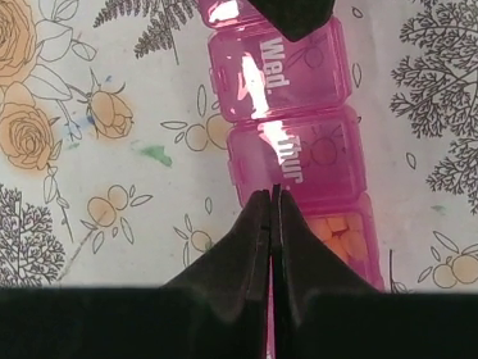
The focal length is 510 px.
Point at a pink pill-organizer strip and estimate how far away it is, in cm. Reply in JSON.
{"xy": [281, 91], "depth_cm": 14.4}
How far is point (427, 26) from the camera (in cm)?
15.4
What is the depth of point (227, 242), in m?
0.102
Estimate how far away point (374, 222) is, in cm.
16.9
